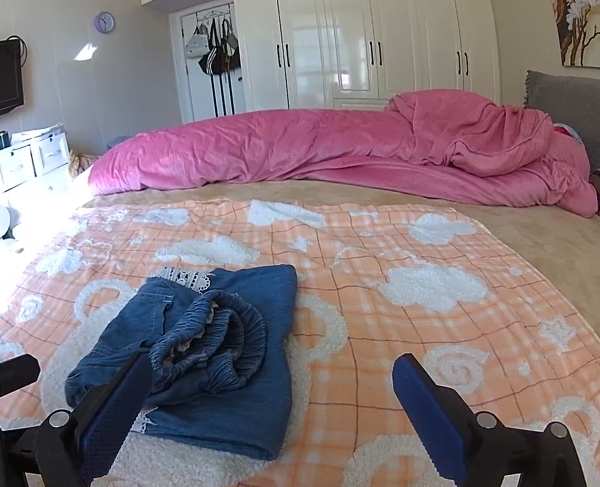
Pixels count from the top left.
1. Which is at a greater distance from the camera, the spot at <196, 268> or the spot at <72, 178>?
The spot at <72, 178> is farther.
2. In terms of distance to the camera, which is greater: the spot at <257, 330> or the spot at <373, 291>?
The farther one is the spot at <373, 291>.
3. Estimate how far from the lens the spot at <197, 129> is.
Its depth is about 83.4 centimeters.
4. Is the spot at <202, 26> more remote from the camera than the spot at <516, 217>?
yep
